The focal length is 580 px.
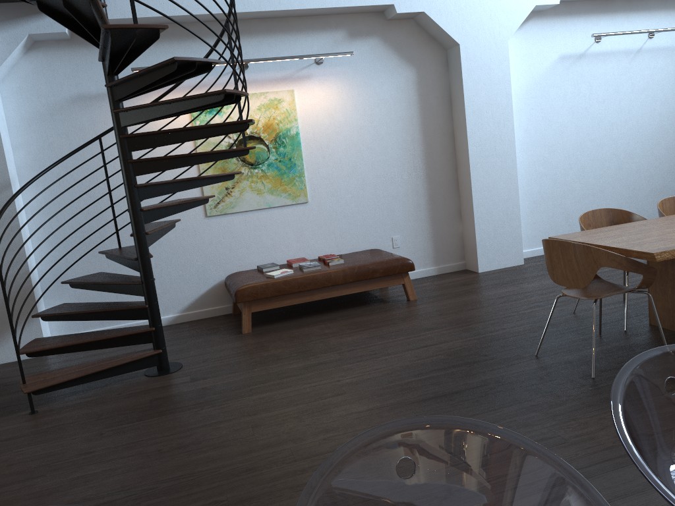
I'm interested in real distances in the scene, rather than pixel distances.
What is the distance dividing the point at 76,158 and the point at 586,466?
5107 mm

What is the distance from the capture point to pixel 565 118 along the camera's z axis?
7.16 m

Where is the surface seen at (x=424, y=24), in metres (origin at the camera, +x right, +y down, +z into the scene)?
(0.95, -2.51, 6.42)

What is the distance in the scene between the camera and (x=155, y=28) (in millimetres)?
3526

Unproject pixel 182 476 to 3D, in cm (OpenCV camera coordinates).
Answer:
(-79, 114, 299)

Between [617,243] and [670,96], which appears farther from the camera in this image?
[670,96]

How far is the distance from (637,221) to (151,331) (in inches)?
157

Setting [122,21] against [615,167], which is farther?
[615,167]

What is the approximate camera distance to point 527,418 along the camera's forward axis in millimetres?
3152

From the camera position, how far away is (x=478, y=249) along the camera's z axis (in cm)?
670

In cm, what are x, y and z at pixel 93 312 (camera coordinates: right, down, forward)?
(-193, 47, 462)

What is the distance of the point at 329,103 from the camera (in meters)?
6.31

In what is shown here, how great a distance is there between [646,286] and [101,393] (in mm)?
3843

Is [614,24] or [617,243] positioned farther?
[614,24]

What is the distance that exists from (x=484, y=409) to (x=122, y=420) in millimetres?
2285

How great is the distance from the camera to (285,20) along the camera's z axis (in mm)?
6071

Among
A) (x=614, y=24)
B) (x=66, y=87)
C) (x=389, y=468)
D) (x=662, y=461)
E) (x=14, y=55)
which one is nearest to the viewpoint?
(x=389, y=468)

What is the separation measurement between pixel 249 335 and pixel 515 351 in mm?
2404

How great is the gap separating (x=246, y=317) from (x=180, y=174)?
4.79 feet

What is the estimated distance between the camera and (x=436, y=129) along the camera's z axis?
6.70 meters

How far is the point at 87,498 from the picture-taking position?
289cm

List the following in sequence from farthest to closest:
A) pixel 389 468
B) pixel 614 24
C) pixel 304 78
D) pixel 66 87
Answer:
pixel 614 24
pixel 304 78
pixel 66 87
pixel 389 468

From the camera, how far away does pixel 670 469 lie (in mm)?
1182
